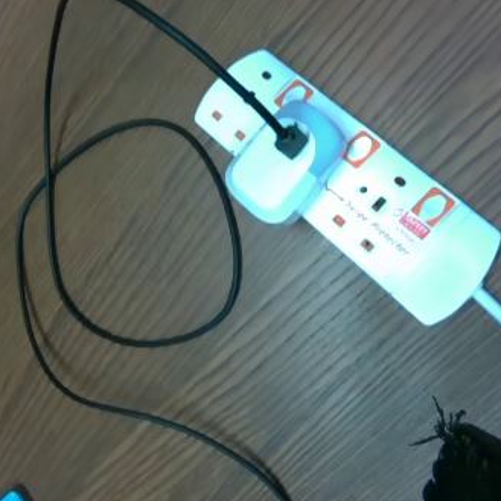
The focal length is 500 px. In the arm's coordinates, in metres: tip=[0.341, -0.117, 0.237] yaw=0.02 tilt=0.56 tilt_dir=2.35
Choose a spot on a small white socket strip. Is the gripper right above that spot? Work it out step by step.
Small white socket strip: at (422, 253)
Going straight down, the gripper lands at: (357, 309)
Error right in the image ≈ 0.039 m
Error up in the image ≈ 0.037 m
Image right, in the arm's axes = (cos(yaw), sin(yaw)) = (cos(0.02), sin(0.02)) = (1.000, 0.020)
Image up, in the arm's axes = (-sin(yaw), cos(yaw)) = (-0.020, 1.000)
Move = error right × image right + error up × image up = 0.039 × (1.000, 0.020) + 0.037 × (-0.020, 1.000) = (0.038, 0.038) m
Goal = tip + move = (0.341, -0.117) + (0.038, 0.038) = (0.379, -0.079) m
Length of the move = √(0.038² + 0.038²) = 0.054 m
Lined up (within 0.02 m)? 0.054 ≥ 0.02, so no
